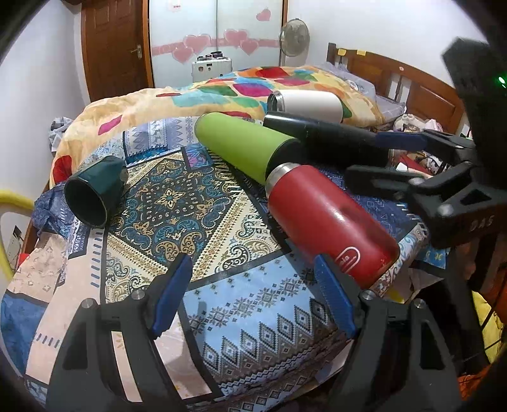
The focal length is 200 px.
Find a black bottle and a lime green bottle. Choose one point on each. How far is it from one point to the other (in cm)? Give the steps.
Black bottle: pixel (330, 139), depth ≈ 23.6 cm
Lime green bottle: pixel (244, 145), depth ≈ 20.8 cm
Difference in the image plane ≈ 11.4 cm
Depth difference = 23.6 − 20.8 = 2.8 cm
Straight-line distance = √(difference in the image plane² + depth difference²) = √(11.4² + 2.8²) = 11.7 cm
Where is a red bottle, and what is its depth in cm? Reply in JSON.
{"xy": [330, 222], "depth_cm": 12.1}
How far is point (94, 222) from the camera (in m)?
0.181
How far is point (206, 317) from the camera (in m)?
0.124
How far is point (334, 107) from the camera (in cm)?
31.4
